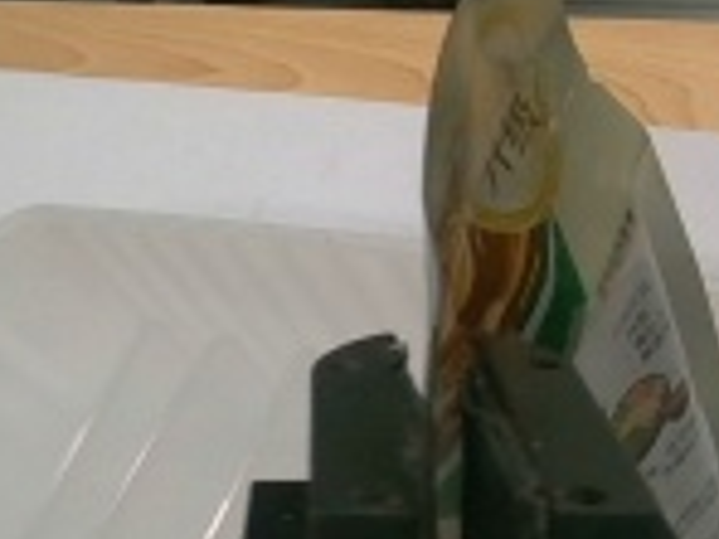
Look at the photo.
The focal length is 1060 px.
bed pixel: Not in this picture.
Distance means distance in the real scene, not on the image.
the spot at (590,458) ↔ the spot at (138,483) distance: 19.9 centimeters.
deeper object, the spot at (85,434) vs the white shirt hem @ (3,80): Not in frame.
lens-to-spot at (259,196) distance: 37.9 centimeters.
